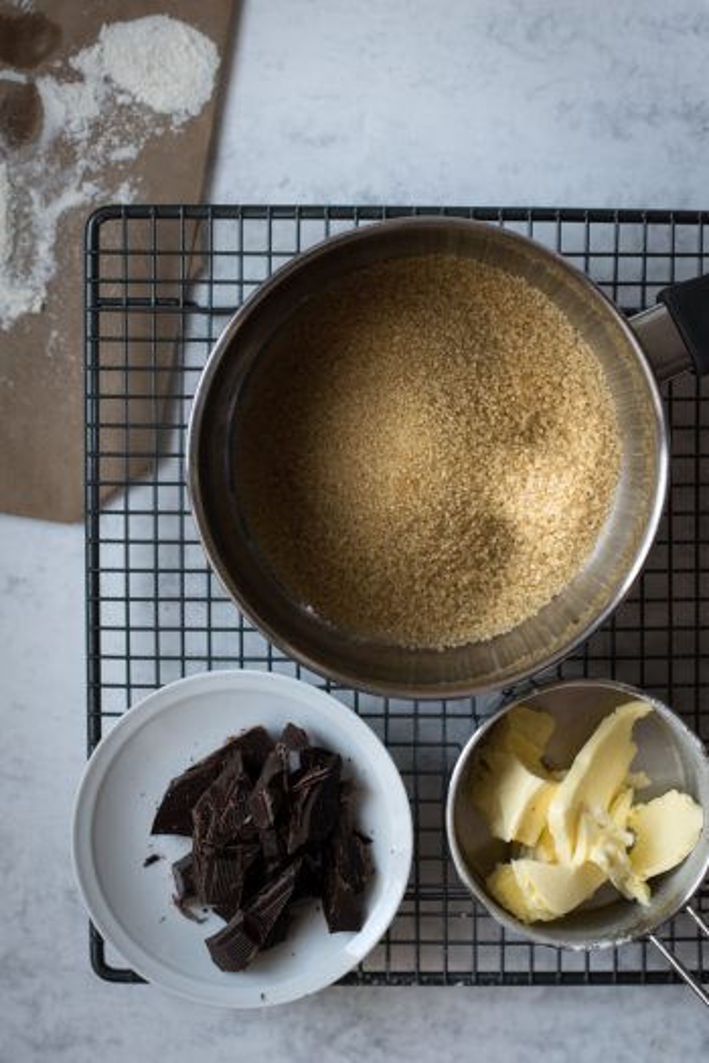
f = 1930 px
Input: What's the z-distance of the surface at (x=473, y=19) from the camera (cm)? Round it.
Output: Roughly 79 centimetres from the viewpoint.
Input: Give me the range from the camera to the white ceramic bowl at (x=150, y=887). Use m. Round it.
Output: It's about 0.75 metres away.
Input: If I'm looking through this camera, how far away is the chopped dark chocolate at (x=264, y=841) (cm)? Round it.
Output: Roughly 73 centimetres from the viewpoint.
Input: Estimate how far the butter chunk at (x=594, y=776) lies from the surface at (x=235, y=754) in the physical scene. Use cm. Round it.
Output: I get 14 centimetres.
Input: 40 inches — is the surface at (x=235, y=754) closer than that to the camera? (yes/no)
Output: Yes
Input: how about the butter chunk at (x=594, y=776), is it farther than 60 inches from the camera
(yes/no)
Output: No
